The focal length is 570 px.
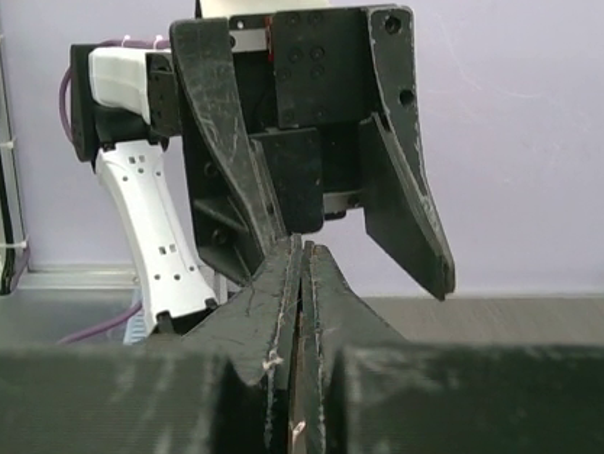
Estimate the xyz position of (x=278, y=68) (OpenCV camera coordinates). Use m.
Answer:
(-0.010, -0.066, 0.234)

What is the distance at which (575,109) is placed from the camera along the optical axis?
80.8 centimetres

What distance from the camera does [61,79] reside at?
709 mm

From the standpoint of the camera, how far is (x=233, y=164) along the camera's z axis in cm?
20.6

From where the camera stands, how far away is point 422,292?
33.75 inches

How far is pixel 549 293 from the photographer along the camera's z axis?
888 mm

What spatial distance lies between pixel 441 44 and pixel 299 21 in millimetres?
567

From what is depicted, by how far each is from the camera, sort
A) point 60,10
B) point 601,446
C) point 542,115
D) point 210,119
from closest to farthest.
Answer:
point 601,446, point 210,119, point 60,10, point 542,115

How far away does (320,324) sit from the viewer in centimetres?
9.0

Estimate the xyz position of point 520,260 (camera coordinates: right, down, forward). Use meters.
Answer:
(0.359, 0.054, 0.928)

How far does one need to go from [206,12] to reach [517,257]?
0.80 m

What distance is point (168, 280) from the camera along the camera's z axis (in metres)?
0.53

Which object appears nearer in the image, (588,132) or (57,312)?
(57,312)

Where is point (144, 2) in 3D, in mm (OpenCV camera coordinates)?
(-194, -275, 678)

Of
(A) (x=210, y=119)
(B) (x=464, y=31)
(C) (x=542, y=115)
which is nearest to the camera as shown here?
(A) (x=210, y=119)

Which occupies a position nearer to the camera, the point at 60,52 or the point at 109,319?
the point at 60,52

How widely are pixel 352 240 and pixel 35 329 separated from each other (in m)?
0.44

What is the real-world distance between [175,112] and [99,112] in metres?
0.23

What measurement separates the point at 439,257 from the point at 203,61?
11.3 cm

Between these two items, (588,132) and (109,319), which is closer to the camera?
(109,319)

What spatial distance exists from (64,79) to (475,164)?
57.2 cm

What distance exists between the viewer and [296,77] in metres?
0.24

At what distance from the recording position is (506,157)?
833 mm
